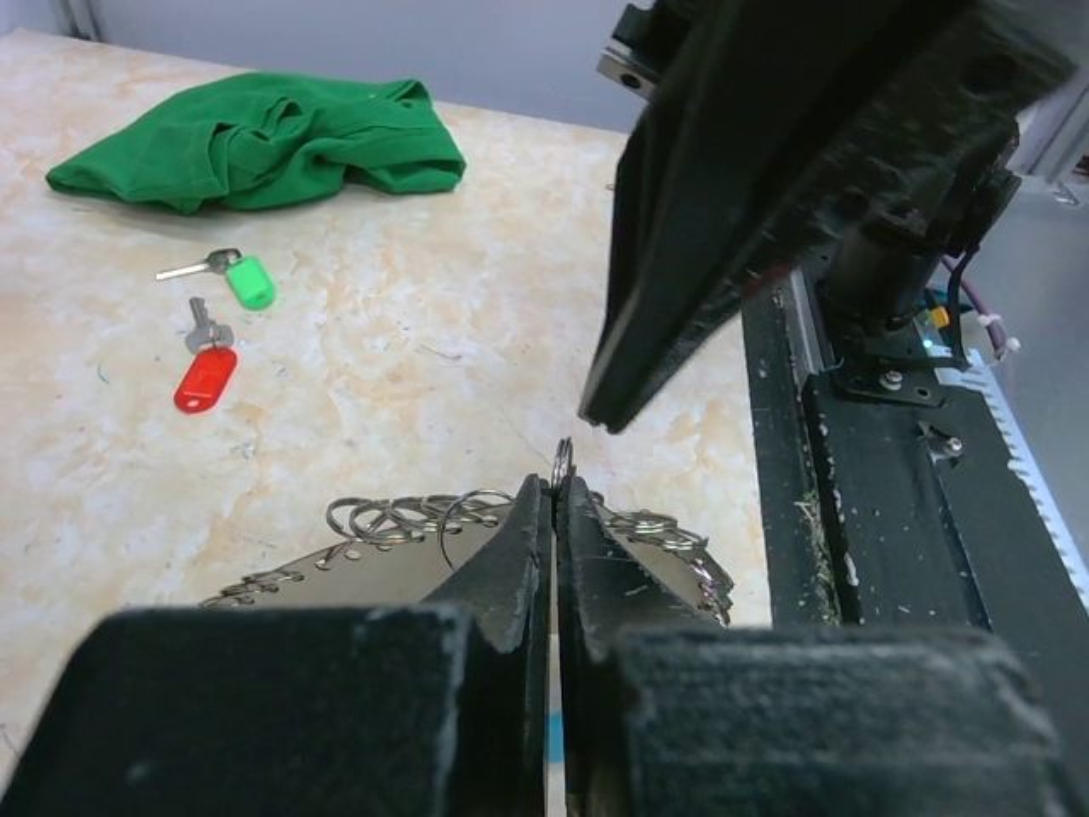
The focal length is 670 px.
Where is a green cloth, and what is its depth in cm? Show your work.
Pixel: (250, 140)
Opposite edges: (70, 159), (441, 123)
Size in the image = √((441 − 70)² + (159 − 123)²) = 373 px
Actual size ≈ 26.1 cm
Distance from the camera = focal length × actual size ÷ size in the image = 670 × 26.1 ÷ 373 = 46.9 cm
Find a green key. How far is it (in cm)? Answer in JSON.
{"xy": [256, 290], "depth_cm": 40.8}
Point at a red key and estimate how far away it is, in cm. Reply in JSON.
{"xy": [206, 378], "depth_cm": 36.1}
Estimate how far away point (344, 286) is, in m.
0.43
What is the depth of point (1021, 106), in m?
0.10
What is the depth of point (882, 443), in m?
0.39
